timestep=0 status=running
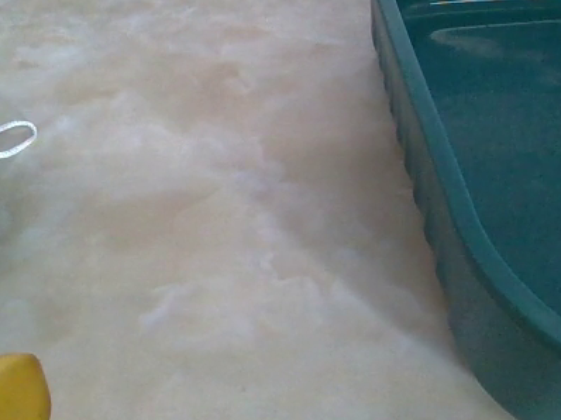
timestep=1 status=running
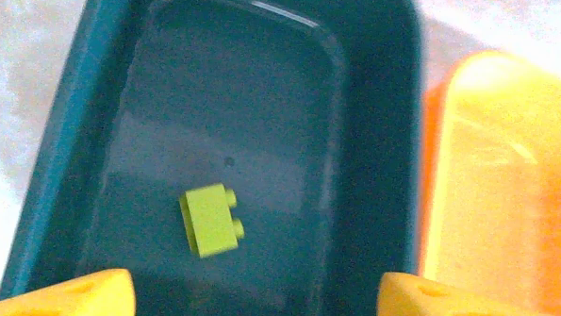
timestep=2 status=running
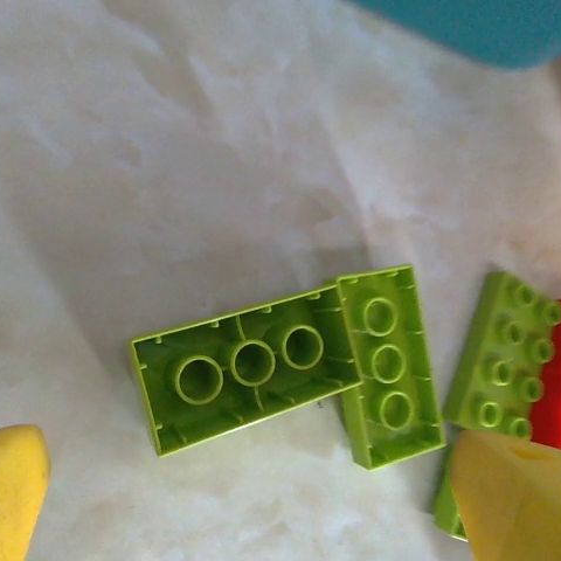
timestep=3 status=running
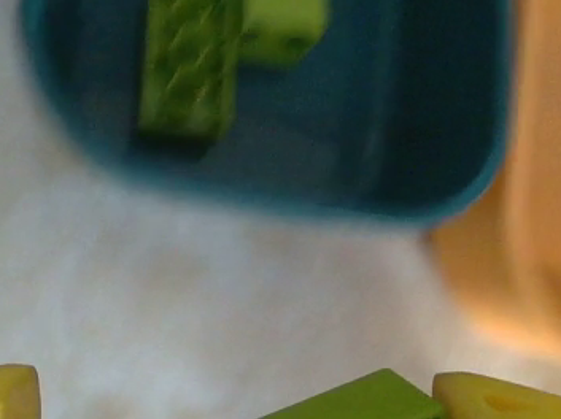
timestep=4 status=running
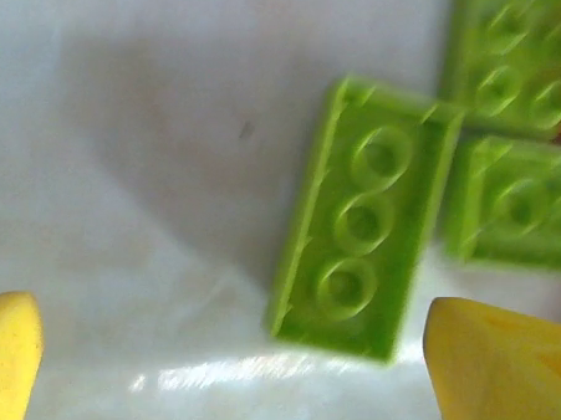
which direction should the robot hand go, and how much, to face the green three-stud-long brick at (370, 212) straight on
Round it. Right: 3cm; up: 1cm.
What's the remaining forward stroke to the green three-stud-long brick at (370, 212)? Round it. 3cm.
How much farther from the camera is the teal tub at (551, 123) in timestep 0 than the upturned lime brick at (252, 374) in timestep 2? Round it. 10cm.
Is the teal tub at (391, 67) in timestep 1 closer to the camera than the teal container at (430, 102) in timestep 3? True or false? True.
